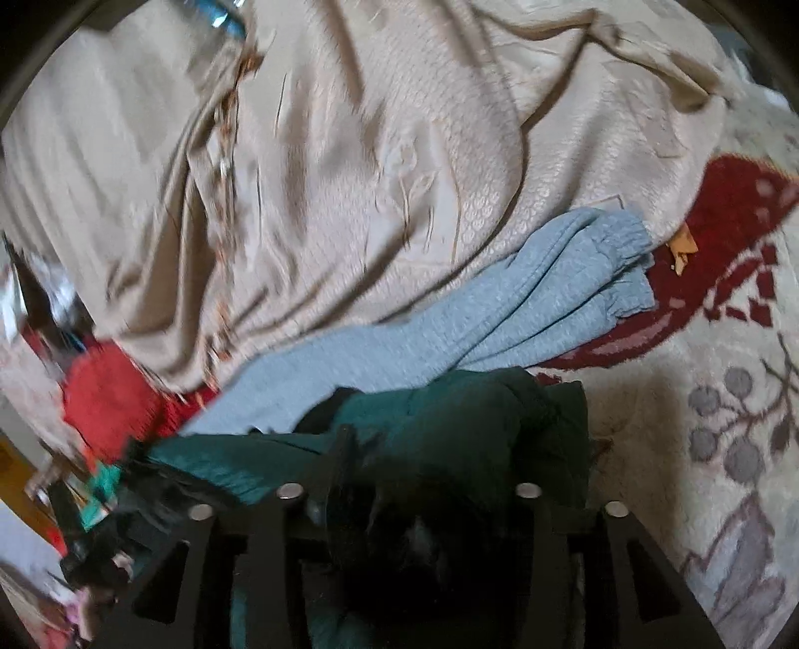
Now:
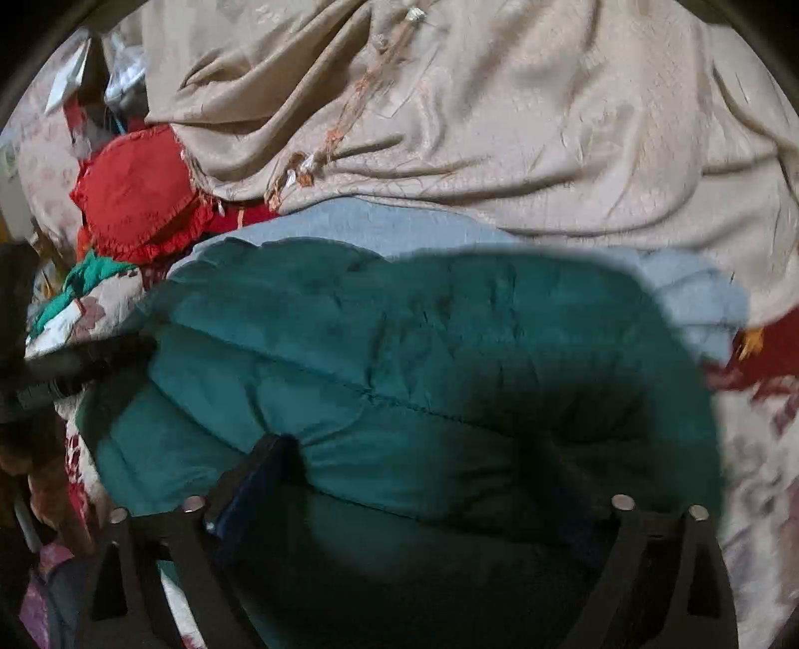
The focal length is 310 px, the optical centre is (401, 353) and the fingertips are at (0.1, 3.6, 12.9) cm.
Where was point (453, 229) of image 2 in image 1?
[336, 348]
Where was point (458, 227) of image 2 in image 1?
[339, 343]
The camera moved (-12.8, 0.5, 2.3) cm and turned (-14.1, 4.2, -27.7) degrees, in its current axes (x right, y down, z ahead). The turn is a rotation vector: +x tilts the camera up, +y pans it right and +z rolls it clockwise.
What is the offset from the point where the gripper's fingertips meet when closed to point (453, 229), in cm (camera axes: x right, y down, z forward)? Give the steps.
In image 1: (336, 348)
Lens distortion: small
Without the rotation = (336, 348) rotated by (14.1, -4.2, 27.7) degrees = (338, 234)
Disparity in x = 338 − 453 = -115 px
Pixels from centre = 338 − 401 = -63 px
Depth = (focal length × move right − pixels from centre × move ahead) ÷ disparity = (310 × (-12.8) − (-63) × 2.3) ÷ (-115) = (-3968 − (-144.9)) ÷ (-115) = -3823.1 ÷ (-115) = 33.2 cm
Right of the camera ≈ 5.9 cm
Down from the camera ≈ -14.2 cm
From the fingertips = (right, down, depth) − fingertips = (5.9, -14.2, 33.2) − (0.1, 3.6, 12.9) = (5.8, -17.8, 20.3) cm
Between the fingers? no
